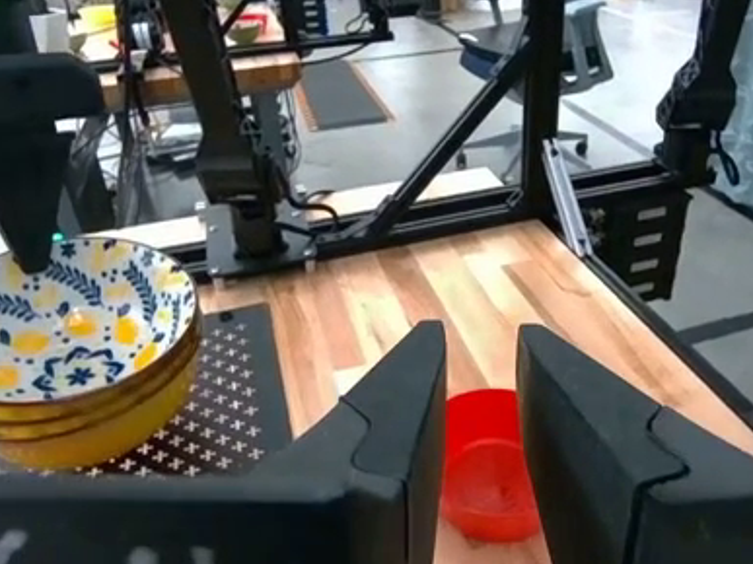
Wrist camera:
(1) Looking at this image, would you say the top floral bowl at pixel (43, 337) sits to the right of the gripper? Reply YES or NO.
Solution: NO
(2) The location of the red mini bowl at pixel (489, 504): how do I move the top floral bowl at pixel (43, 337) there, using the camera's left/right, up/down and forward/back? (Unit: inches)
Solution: right by 10.0, down by 5.6 and forward by 5.1
